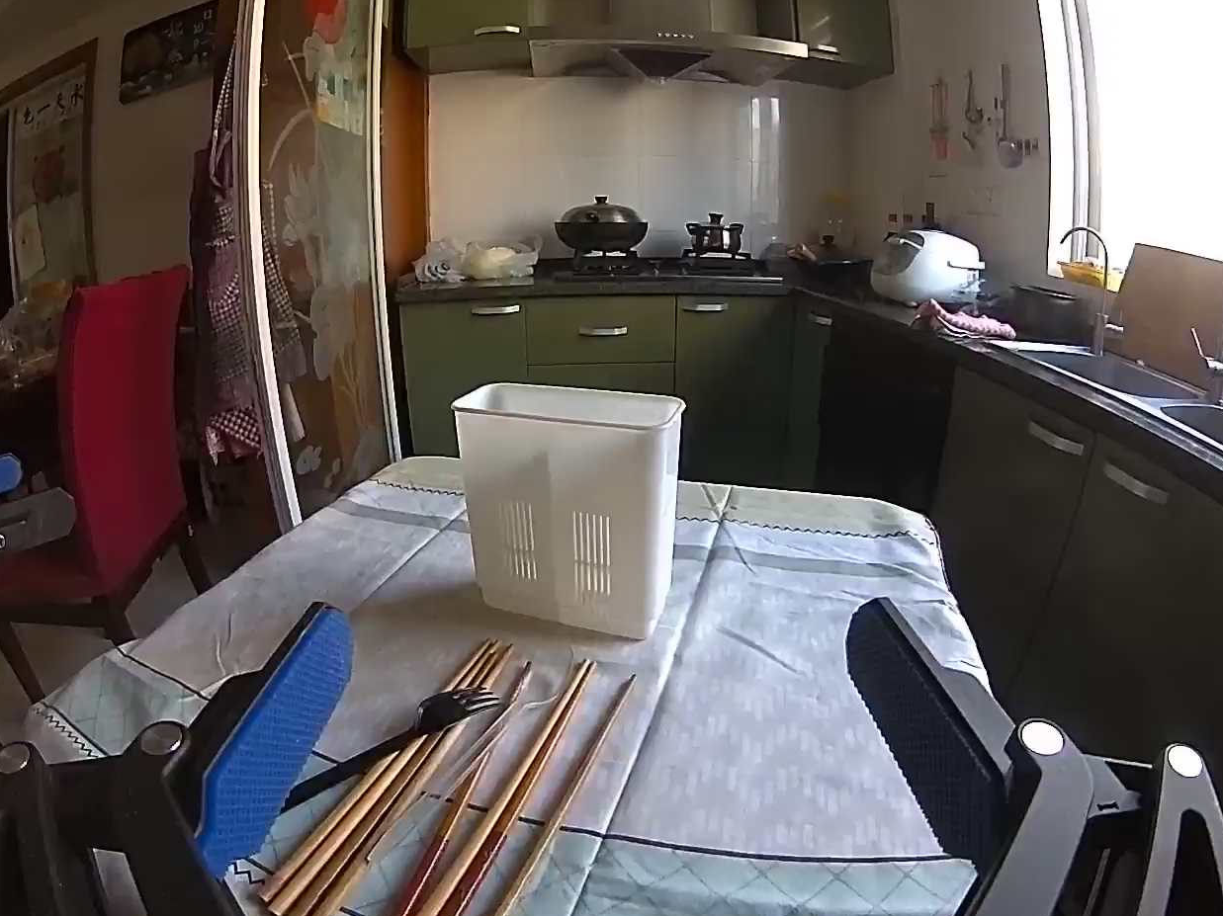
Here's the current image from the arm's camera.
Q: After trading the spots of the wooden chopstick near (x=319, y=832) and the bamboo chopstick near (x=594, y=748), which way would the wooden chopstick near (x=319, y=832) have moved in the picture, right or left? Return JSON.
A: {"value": "right"}
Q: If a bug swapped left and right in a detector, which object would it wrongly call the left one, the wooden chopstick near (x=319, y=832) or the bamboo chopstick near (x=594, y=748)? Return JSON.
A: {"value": "the bamboo chopstick"}
